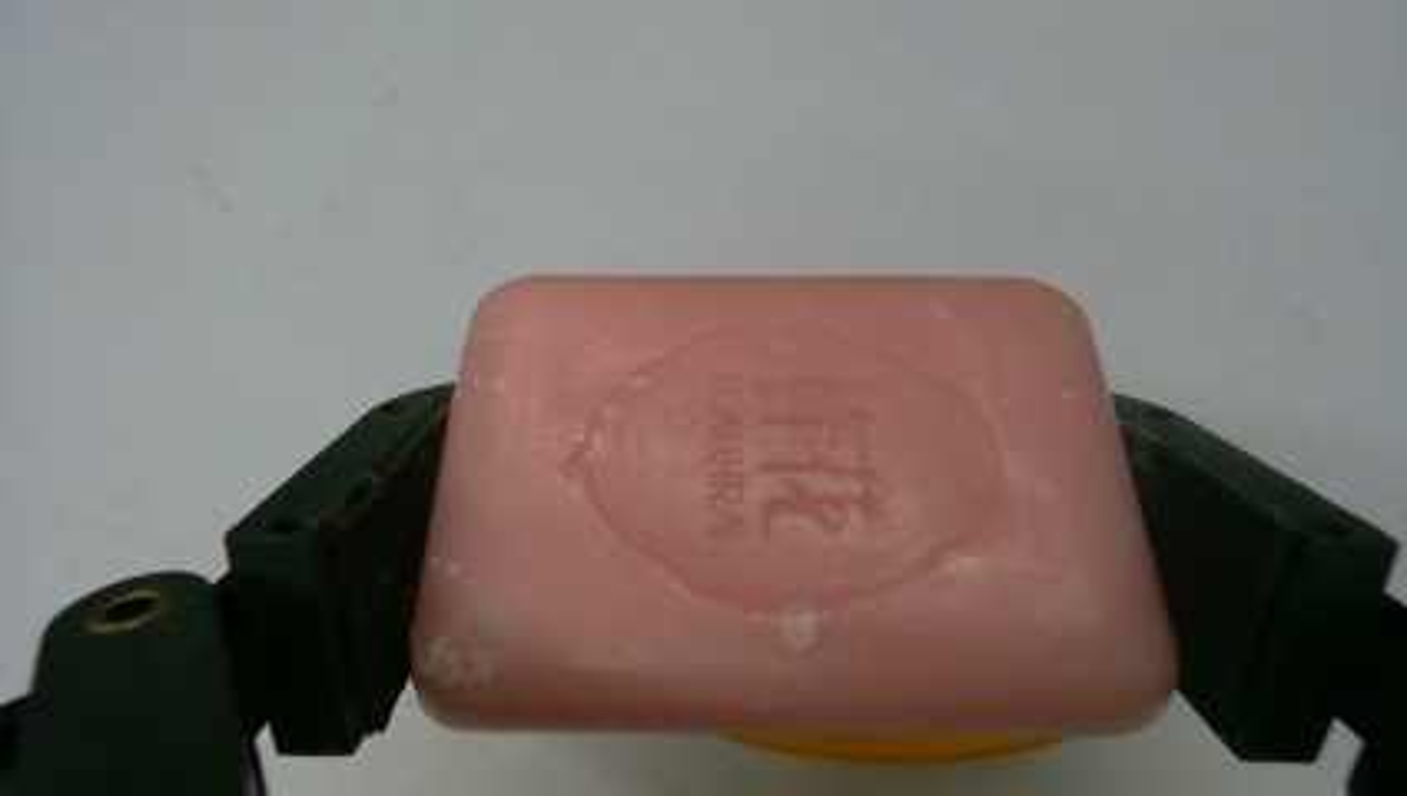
Operator: Before I do anything, I need to know how wide the soap bar at (791,499) is. I need it in centimetres.
Robot: 4.9 centimetres
Operator: Can u tell how long the soap bar at (791,499) is
I need it in centimetres.
Robot: 7.3 centimetres
Operator: If I'm looking through this camera, how far away is the soap bar at (791,499) (centimetres)?
Robot: 7.3 centimetres
